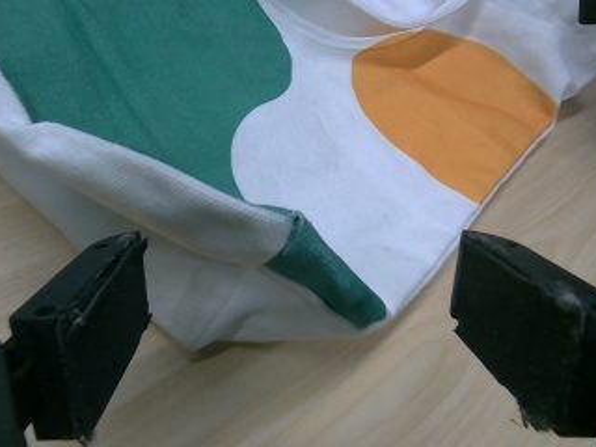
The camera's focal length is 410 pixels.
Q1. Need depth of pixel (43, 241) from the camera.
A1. Approximately 15.0 centimeters.

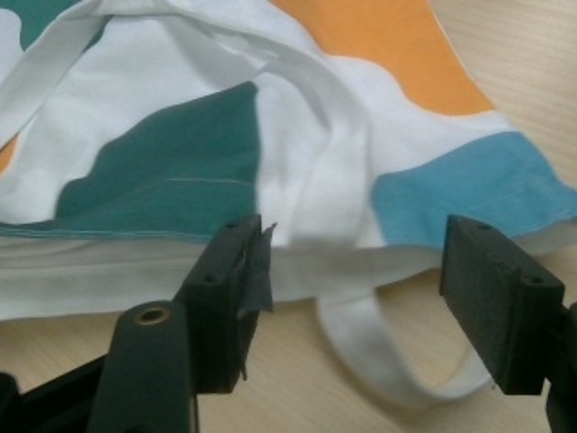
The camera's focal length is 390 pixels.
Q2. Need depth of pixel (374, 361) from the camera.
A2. Approximately 16.0 centimeters.

